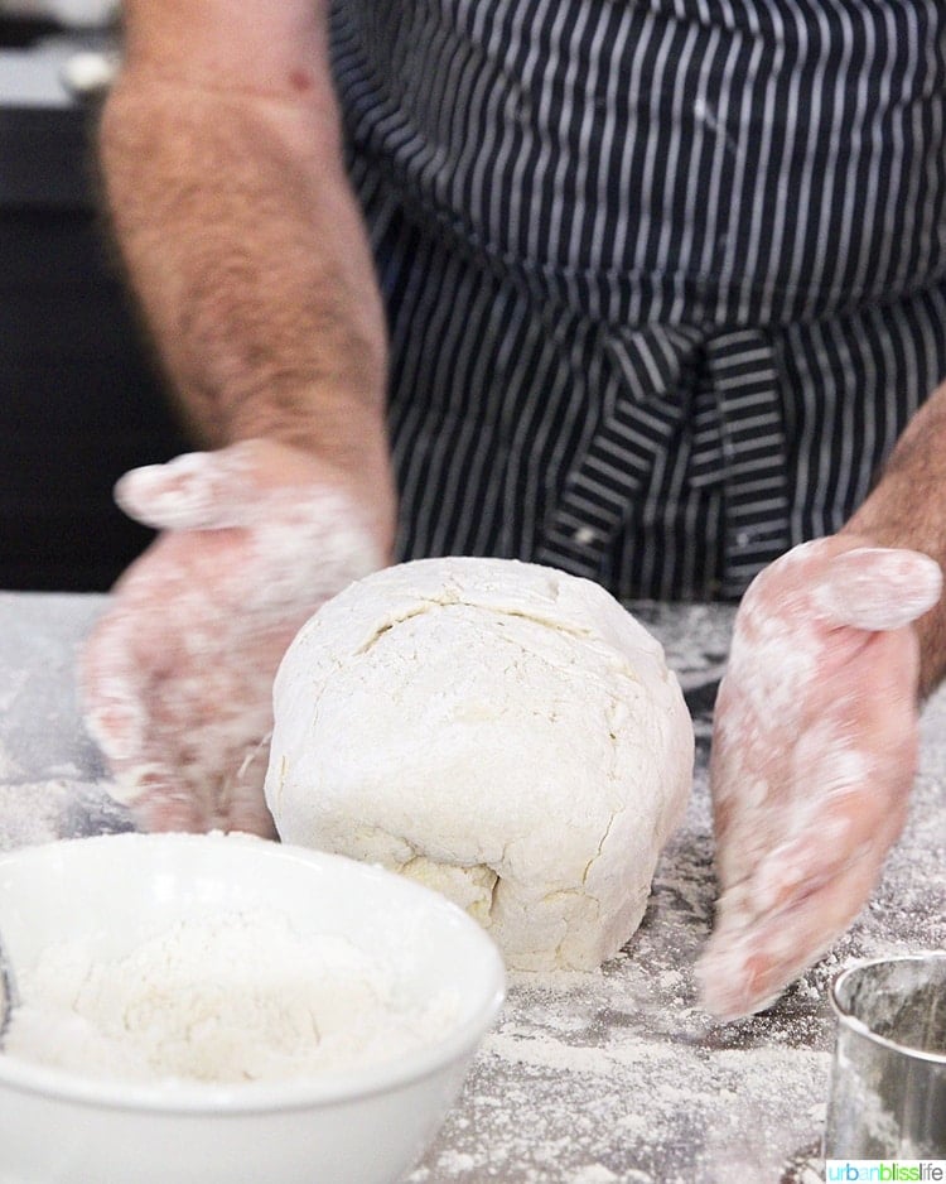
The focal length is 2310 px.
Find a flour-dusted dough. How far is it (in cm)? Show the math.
Pixel: (490, 747)
Edges: (300, 634), (656, 853)
Size in pixels = sqrt((656 - 300)**2 + (853 - 634)**2) = 418 px
Real size ~ 18.5 cm
Distance from the camera = focal length * real size / size in pixels = 2310 * 18.5 / 418 = 102.2 cm
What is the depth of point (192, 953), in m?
0.884
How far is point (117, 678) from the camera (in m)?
1.089
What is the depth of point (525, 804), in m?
1.002
